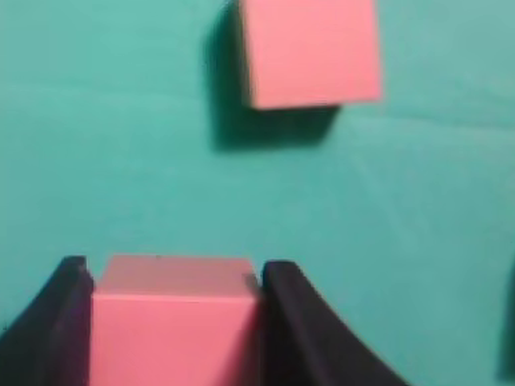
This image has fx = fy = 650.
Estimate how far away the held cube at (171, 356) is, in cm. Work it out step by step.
True span ≈ 2.8 cm
Opposite edges: (90, 356), (260, 356)
Apparent span = 260 − 90 = 170 px
Depth = focal length × true span ÷ apparent span = 650 × 2.8 ÷ 170 = 10.7 cm
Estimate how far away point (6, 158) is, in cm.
17.9
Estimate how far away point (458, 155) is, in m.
0.182
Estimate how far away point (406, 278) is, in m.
0.186
